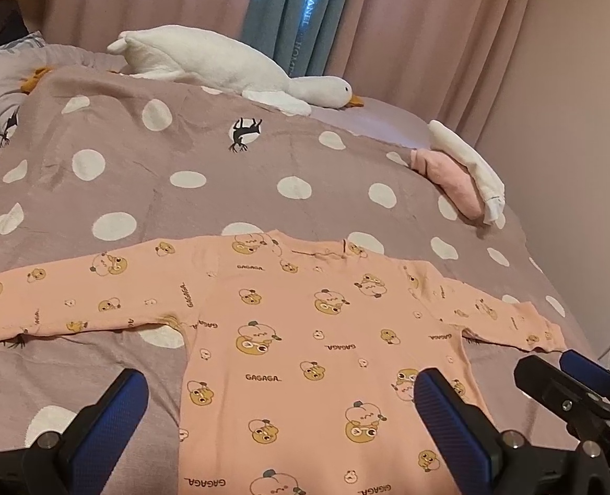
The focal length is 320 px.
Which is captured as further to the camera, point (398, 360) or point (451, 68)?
point (451, 68)

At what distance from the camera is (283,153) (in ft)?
2.162

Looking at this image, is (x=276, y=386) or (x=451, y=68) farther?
(x=451, y=68)

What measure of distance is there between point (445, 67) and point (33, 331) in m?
1.737

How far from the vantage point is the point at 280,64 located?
4.085ft

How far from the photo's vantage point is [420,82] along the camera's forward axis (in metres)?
1.340

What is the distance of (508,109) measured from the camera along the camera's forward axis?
52.23 inches

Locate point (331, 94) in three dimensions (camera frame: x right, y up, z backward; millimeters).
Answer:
(101, 547, -1050)

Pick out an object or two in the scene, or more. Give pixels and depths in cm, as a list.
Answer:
- small peach long-sleeved shirt [295,383]: 29.1 cm
- white goose plush [222,65]: 70.1 cm

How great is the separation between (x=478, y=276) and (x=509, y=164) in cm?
114.3

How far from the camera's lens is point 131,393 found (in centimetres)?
8.9

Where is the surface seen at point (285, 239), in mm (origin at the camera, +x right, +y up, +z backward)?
(-29, 13, -481)

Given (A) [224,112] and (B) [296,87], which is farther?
(B) [296,87]

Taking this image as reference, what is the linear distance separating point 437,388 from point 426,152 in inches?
29.13

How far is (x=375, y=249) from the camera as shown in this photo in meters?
0.536

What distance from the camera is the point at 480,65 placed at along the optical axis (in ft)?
4.149

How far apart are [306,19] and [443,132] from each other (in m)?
0.865

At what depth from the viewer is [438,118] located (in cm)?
148.1
